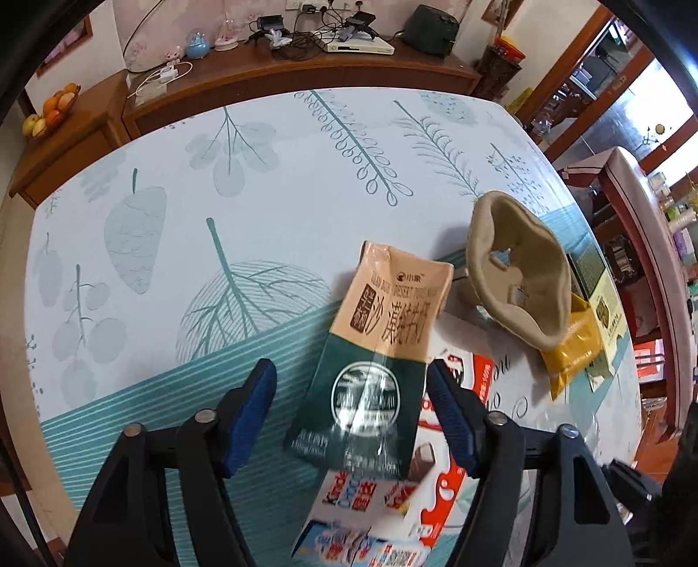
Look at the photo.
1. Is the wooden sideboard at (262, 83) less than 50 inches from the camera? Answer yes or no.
Yes
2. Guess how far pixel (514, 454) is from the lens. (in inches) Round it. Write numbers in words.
Two inches
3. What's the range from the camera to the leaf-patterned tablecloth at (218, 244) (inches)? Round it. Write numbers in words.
Six inches
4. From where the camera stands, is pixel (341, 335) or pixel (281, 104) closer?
Pixel (341, 335)
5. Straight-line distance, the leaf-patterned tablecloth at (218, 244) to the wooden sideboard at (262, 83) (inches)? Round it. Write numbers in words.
Thirty-seven inches
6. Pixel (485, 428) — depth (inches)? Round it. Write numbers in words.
Three inches
